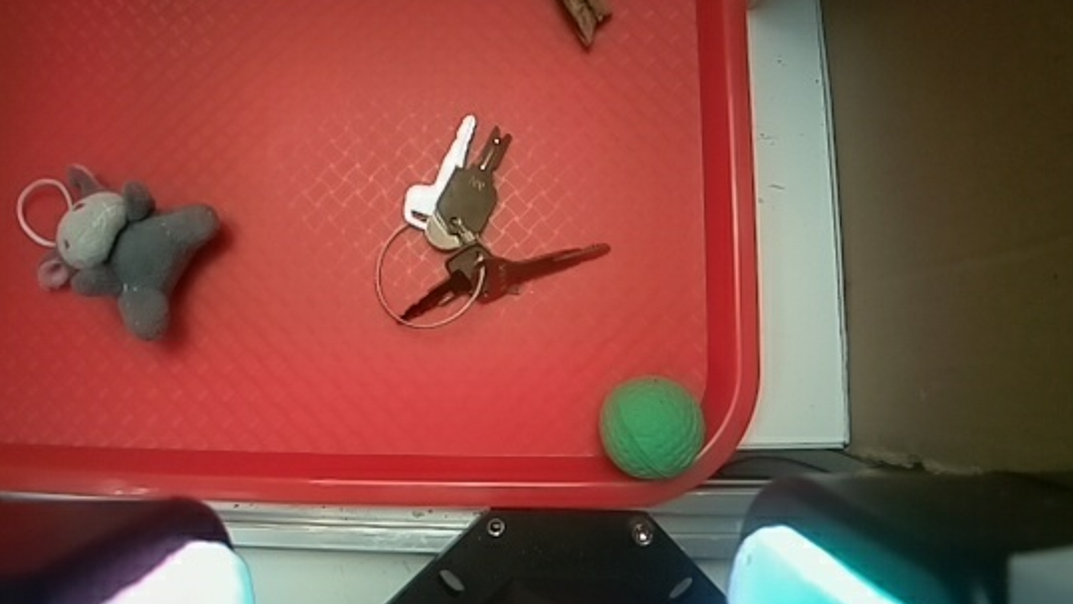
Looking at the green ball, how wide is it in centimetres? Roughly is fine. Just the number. 4
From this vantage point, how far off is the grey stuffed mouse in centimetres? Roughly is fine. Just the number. 28
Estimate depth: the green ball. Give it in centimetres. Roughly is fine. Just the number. 26
